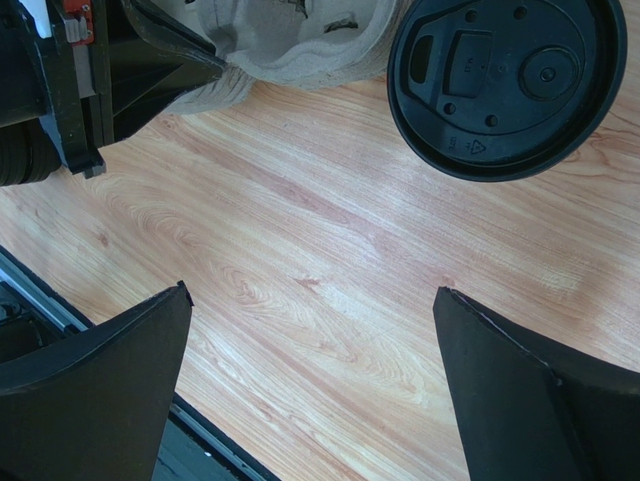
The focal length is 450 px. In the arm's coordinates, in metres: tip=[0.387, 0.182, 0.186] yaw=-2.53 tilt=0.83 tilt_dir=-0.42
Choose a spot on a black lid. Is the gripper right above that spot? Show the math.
Black lid: at (506, 65)
Going straight down, the gripper lands at: (438, 226)
Offset right in the image ≈ 0.049 m
Offset up in the image ≈ 0.079 m
Image right, in the arm's axes = (cos(yaw), sin(yaw)) = (cos(-2.53), sin(-2.53)) = (-0.819, -0.574)
Image up, in the arm's axes = (-sin(yaw), cos(yaw)) = (0.574, -0.819)
Move = offset right × image right + offset up × image up = 0.049 × (-0.819, -0.574) + 0.079 × (0.574, -0.819) = (0.005, -0.093) m
Goal = tip + move = (0.387, 0.182) + (0.005, -0.093) = (0.392, 0.089) m
Length of the move = √(0.005² + (-0.093)²) = 0.093 m
Lined up (within 0.02 m)? 0.093 ≥ 0.02, so no
